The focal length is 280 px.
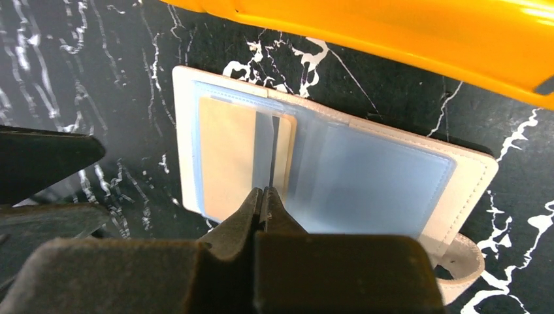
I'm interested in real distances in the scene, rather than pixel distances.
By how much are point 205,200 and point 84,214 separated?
0.254 ft

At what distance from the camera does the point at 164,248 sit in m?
0.03

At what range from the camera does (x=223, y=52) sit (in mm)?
144

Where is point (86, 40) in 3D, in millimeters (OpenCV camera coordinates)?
(-129, -80, 189)

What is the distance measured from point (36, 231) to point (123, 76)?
111 mm

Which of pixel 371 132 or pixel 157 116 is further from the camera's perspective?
pixel 157 116

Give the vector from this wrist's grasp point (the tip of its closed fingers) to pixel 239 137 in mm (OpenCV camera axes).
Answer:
(-13, -30, 8)

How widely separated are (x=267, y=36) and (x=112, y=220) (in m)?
0.27

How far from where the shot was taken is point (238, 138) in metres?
0.16

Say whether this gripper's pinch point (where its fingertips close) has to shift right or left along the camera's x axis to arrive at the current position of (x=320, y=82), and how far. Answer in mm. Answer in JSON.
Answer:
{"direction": "right", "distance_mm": 27}

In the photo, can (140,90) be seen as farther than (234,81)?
Yes

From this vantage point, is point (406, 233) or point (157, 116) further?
point (157, 116)

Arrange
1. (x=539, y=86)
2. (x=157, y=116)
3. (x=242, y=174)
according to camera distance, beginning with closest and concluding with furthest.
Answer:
1. (x=539, y=86)
2. (x=242, y=174)
3. (x=157, y=116)

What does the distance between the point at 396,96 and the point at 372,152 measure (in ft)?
0.09

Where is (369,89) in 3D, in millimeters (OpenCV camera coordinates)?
(39, -30, 119)

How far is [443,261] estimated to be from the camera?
0.13 metres

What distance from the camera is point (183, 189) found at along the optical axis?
0.20 meters

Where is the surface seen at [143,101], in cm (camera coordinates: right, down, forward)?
(-9.0, -3.9, 18.9)

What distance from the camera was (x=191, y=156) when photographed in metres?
0.18

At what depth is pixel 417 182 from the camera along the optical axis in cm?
12.4

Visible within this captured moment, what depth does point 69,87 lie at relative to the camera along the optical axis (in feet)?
0.74

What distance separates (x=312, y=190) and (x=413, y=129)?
0.06 meters

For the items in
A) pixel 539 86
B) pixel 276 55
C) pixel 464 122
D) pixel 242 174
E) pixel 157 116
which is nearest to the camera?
pixel 539 86

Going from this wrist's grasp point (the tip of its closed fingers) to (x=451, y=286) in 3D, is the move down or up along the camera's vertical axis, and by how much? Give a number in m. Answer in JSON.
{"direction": "down", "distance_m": 0.032}

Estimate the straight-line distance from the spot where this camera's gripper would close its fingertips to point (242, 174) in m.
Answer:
0.02

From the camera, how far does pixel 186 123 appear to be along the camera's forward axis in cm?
17.1

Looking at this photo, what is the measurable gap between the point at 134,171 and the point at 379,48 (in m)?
0.22
